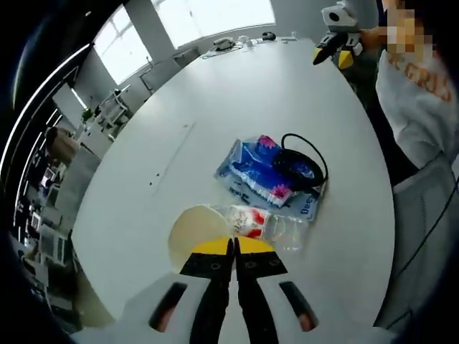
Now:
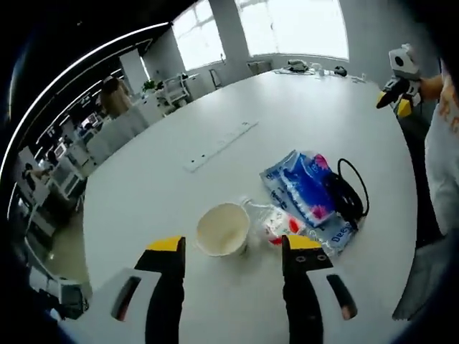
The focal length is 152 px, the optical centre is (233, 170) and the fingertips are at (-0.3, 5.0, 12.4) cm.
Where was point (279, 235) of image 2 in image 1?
[248, 230]
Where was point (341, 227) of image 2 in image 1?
[305, 198]
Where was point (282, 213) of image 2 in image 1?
[244, 209]
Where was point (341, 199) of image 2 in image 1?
[297, 174]
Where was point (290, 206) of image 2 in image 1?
[252, 196]
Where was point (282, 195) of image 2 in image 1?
[240, 187]
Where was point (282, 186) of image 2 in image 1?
[238, 179]
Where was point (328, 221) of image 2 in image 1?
[291, 197]
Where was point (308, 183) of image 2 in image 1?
[260, 168]
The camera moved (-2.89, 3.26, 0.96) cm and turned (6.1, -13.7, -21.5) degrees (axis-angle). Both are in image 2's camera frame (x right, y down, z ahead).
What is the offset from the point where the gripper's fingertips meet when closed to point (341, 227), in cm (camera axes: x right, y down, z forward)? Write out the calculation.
In image 1: (305, 198)
Lens distortion: too large to triangulate
Depth by eye: about 18.9 cm
Right of the camera: about 17.6 cm
Down from the camera: about 9.4 cm
Offset = (right, down, depth) - fingertips = (17.6, 9.4, 18.9) - (-0.3, 5.0, 12.4) = (17.9, 4.4, 6.5) cm
Would the fingertips close on that exact spot? no
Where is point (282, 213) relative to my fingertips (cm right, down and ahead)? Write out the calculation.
In image 1: (244, 209)
Lens distortion: too large to triangulate
Depth by eye: about 19.8 cm
Right of the camera: about 6.9 cm
Down from the camera: about 6.0 cm
Offset = (right, down, depth) - fingertips = (6.9, 6.0, 19.8) - (-0.3, 5.0, 12.4) = (7.2, 1.0, 7.4) cm
Would the fingertips close on that exact spot? no
